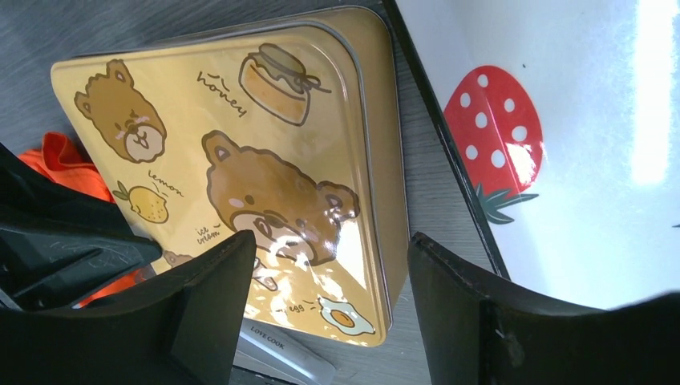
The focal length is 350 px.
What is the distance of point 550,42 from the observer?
13.9cm

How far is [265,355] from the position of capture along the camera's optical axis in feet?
1.189

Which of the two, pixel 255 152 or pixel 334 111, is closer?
pixel 334 111

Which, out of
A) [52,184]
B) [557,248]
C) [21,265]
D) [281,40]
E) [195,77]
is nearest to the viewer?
[281,40]

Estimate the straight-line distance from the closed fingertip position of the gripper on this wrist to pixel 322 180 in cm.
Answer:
2.6

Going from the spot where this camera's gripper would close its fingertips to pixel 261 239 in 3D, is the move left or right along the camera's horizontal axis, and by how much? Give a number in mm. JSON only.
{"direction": "left", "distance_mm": 38}

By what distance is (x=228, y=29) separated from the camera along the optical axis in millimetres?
201

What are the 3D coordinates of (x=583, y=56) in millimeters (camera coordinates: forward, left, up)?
(137, -99, 56)

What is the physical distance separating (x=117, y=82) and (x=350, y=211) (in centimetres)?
13.2

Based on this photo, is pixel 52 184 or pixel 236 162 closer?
pixel 236 162

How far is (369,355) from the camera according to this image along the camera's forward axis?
0.324 metres

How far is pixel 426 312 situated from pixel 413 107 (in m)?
0.107

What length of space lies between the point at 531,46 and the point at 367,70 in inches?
2.71

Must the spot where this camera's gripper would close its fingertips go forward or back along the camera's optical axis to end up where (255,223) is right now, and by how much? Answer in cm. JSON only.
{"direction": "forward", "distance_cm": 3.6}

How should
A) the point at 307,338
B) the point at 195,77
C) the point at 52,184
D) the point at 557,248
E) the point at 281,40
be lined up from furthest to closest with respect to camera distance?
the point at 307,338, the point at 52,184, the point at 557,248, the point at 195,77, the point at 281,40

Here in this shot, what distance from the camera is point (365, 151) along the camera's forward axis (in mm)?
143

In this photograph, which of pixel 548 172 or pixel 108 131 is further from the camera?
pixel 108 131

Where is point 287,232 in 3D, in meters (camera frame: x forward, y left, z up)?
(0.179, 0.025, -0.018)

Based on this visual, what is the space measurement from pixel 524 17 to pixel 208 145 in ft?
0.488

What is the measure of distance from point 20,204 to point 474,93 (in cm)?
28.6

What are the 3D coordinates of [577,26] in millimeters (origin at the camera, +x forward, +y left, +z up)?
(133, -94, 66)

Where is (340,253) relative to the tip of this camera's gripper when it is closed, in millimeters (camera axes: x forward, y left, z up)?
(22, -5, -10)

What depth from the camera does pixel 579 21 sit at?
13.2cm

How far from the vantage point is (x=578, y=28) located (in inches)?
5.24

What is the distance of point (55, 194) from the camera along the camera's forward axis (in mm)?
234

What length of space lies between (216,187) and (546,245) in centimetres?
17.9

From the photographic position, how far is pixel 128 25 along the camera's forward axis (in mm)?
235
